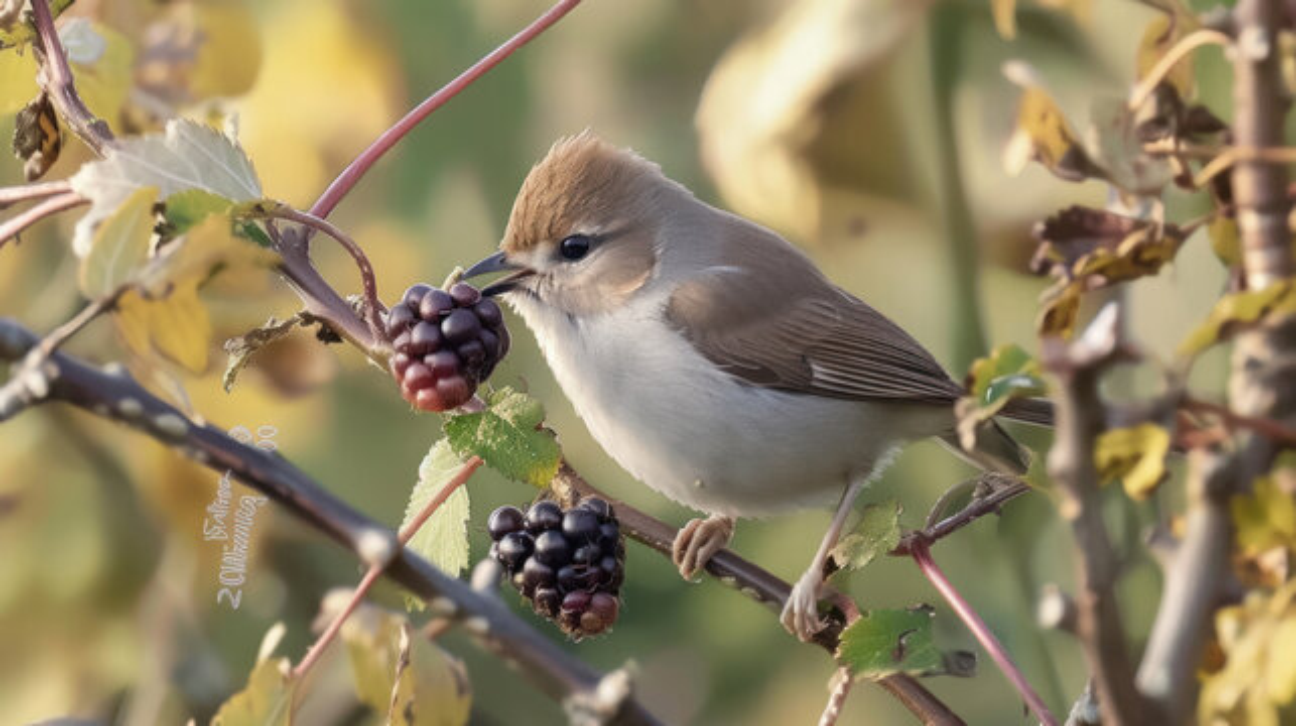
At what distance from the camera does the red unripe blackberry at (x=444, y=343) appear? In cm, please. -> Approx. 34.7 cm
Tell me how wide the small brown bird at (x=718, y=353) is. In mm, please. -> Approx. 57 mm
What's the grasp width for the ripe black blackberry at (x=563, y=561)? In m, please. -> Approx. 0.020 m
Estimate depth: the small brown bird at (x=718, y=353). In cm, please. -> Approx. 48.2 cm
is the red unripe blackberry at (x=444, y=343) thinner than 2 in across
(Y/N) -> Y
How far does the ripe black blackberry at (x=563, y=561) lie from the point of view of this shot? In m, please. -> Approx. 0.359 m
